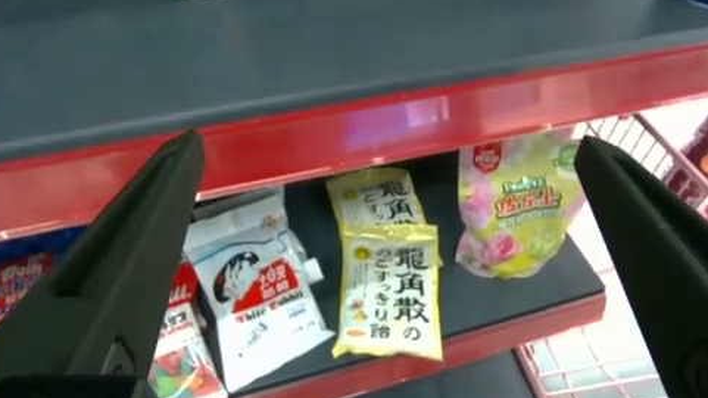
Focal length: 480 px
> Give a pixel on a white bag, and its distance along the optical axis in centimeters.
x=248, y=289, 60 cm
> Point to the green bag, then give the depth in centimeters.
x=521, y=207, 60 cm
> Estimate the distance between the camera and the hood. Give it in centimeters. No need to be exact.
no hood in view
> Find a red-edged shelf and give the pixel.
x=401, y=31
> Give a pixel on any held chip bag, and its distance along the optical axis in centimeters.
no held chip bag in this image
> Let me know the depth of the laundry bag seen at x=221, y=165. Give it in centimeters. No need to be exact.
no laundry bag in view
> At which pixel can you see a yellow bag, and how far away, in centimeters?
x=387, y=273, 64 cm
